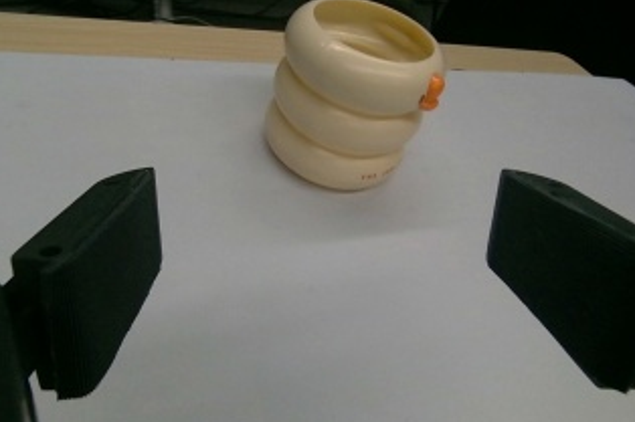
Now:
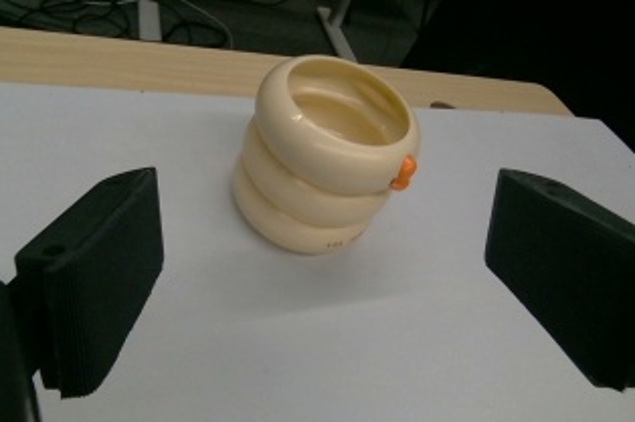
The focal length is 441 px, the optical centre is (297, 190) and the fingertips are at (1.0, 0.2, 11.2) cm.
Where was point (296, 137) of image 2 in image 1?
[326, 61]
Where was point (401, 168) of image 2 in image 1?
[429, 85]
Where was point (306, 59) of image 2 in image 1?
out of view
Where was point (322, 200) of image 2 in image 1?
[355, 126]
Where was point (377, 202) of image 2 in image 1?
[408, 128]
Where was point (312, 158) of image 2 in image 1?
[343, 79]
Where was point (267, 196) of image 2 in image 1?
[302, 131]
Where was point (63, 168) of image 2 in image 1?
[105, 123]
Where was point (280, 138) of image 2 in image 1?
[311, 64]
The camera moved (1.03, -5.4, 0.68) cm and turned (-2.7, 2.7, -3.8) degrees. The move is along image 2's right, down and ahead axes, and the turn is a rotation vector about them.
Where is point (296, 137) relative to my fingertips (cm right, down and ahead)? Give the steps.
In image 1: (326, 61)
Lens distortion: small
Corrected for the turn = (326, 61) rotated by (2.7, -2.7, 3.8) degrees = (315, 40)
Parallax in y = 40 − 137 = -97 px
Pixels from centre = 40 − 190 = -150 px
Depth = (focal length × move down − pixels from centre × move ahead) ÷ parallax = (441 × (-5.4) − (-150) × 0.68) ÷ (-97) = (-2381.4 − (-102)) ÷ (-97) = -2279.4 ÷ (-97) = 23.5 cm
Right of the camera = (x − centre x) × depth ÷ focal length = (296 − 297) × 23.5 ÷ 441 = -0.1 cm
Down from the camera = (y − centre y) × depth ÷ focal length = (137 − 190) × 23.5 ÷ 441 = -2.8 cm
Offset = (right, down, depth) − fingertips = (-0.1, -2.8, 23.5) − (1.0, 0.2, 11.2) = (-1.1, -3.0, 12.3) cm
Between the fingers? no
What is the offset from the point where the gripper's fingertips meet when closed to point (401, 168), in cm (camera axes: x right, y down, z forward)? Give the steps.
In image 1: (429, 85)
Lens distortion: small
Corrected for the turn = (429, 85) rotated by (2.7, -2.7, 3.8) degrees = (415, 73)
Parallax in y = 73 − 168 = -95 px
Pixels from centre = 73 − 190 = -117 px
Depth = (focal length × move down − pixels from centre × move ahead) ÷ parallax = (441 × (-5.4) − (-117) × 0.68) ÷ (-95) = (-2381.4 − (-79.56)) ÷ (-95) = -2301.84 ÷ (-95) = 24.2 cm
Right of the camera = (x − centre x) × depth ÷ focal length = (401 − 297) × 24.2 ÷ 441 = 5.7 cm
Down from the camera = (y − centre y) × depth ÷ focal length = (168 − 190) × 24.2 ÷ 441 = -1.2 cm
Offset = (right, down, depth) − fingertips = (5.7, -1.2, 24.2) − (1.0, 0.2, 11.2) = (4.7, -1.4, 13.0) cm
Between the fingers? no
